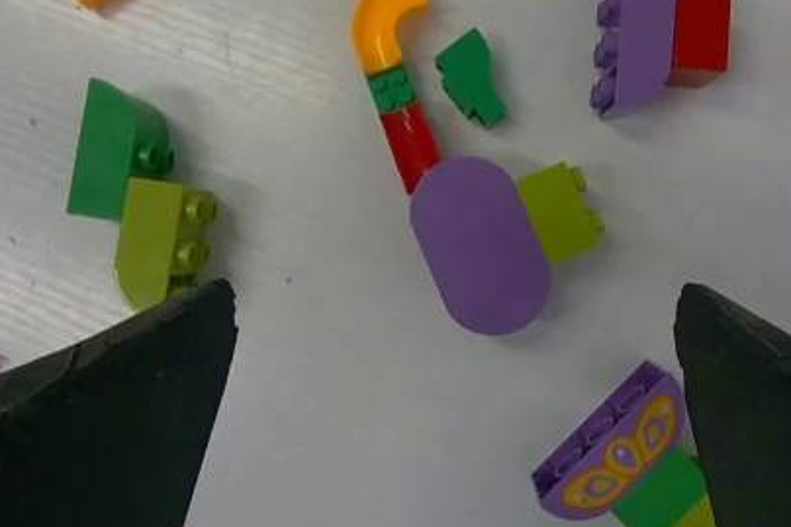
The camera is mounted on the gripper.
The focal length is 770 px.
The lateral offset of the purple brick @ column 617, row 447 from the gripper fingertips is 0.052 m to the right.
Along where the gripper points, the separation between its tips and the purple brick @ column 617, row 447 is 0.023 m.
